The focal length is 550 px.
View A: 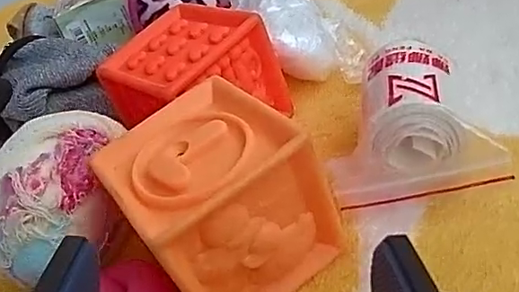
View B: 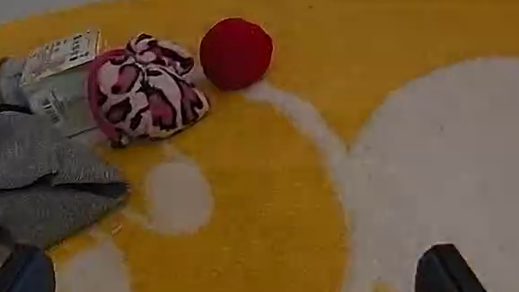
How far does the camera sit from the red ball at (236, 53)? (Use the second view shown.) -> Relative to the camera, the red ball at (236, 53) sits at a depth of 29.5 cm.
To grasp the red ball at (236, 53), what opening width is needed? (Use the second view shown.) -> The width of the red ball at (236, 53) is 4.1 cm.
